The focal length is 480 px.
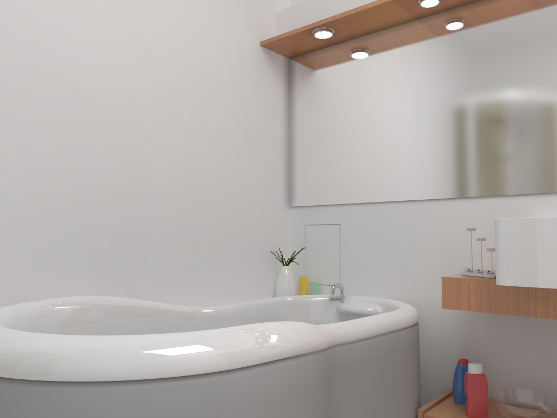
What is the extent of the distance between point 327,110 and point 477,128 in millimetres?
834

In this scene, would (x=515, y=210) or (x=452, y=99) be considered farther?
(x=452, y=99)

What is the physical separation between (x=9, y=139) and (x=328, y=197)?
1.57 m

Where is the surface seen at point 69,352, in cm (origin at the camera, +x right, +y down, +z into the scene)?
(-41, 28, 95)

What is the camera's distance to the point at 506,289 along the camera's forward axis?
1722 millimetres

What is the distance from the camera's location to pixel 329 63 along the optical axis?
269 cm

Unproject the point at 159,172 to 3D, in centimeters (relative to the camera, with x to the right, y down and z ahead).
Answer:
(-52, -16, 213)

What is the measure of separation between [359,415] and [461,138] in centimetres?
129

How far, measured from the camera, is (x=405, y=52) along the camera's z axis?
2397 millimetres

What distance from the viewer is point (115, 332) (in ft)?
5.76

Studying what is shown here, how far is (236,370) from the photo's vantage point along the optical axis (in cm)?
104

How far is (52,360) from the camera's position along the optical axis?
37.1 inches

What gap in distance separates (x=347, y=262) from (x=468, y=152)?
32.5 inches

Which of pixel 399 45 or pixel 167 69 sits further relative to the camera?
pixel 399 45

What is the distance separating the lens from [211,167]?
2.36m

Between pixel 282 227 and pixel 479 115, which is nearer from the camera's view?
pixel 479 115

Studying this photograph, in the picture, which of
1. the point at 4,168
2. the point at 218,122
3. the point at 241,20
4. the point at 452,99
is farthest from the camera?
the point at 241,20

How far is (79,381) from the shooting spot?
93 cm

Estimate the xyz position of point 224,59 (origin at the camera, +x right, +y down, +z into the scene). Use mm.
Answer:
(-276, -762, 2462)

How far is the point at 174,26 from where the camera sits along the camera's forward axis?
2.22m

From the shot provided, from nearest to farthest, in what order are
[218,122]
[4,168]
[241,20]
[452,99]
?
[4,168] < [452,99] < [218,122] < [241,20]

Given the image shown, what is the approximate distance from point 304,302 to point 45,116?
144cm

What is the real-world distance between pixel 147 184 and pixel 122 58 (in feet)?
1.74
